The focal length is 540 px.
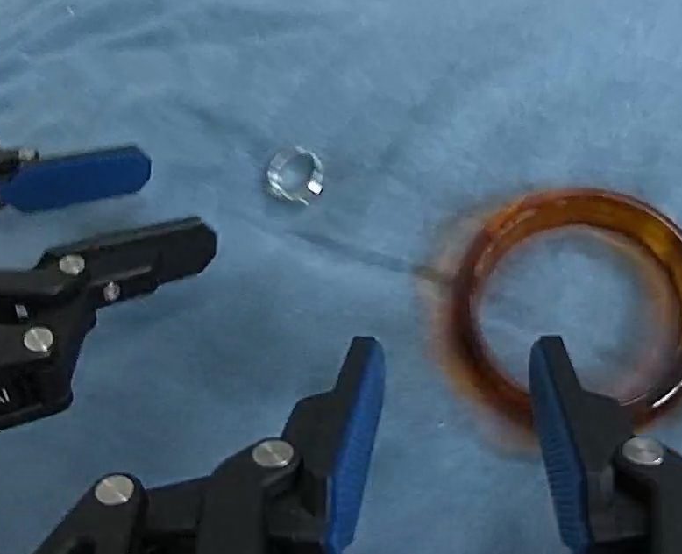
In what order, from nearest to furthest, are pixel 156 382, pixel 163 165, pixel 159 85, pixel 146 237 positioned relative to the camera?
pixel 146 237, pixel 156 382, pixel 163 165, pixel 159 85

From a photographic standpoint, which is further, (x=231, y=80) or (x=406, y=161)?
(x=231, y=80)

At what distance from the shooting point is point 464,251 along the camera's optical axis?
0.518 feet

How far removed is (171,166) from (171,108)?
3.4cm

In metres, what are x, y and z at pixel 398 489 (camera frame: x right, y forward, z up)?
(0.013, 0.136, -0.057)

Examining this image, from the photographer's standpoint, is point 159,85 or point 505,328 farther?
point 159,85

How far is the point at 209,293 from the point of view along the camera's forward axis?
179 millimetres

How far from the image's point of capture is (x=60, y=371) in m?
0.10

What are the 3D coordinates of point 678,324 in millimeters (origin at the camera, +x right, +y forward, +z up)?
(94, 131, -16)

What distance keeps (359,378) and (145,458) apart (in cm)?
9.8

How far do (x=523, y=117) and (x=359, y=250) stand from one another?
0.241 feet

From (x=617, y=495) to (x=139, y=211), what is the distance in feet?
0.62

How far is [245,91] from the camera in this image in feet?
0.70

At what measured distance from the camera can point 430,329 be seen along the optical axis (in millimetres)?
151

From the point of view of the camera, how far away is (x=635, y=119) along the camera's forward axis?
0.526 ft

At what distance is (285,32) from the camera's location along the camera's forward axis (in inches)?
8.74

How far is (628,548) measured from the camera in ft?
0.20
